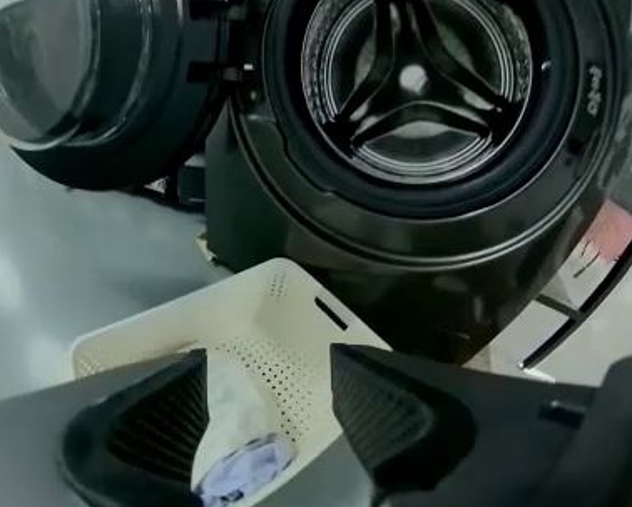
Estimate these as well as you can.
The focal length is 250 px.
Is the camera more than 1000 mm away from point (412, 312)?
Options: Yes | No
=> No
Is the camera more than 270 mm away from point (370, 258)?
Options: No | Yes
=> Yes
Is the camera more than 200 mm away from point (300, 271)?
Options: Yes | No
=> Yes
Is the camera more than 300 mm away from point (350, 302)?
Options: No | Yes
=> Yes
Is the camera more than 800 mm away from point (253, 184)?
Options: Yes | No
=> No
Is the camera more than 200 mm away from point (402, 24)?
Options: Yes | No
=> Yes
